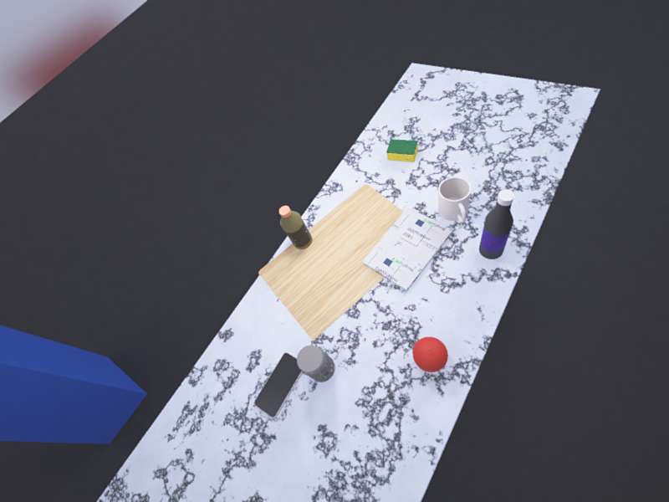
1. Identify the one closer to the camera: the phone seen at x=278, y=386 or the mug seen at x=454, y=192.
Closer: the phone
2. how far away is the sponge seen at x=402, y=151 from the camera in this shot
Maybe 111.5 cm.
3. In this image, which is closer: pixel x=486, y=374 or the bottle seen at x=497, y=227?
The bottle seen at x=497, y=227.
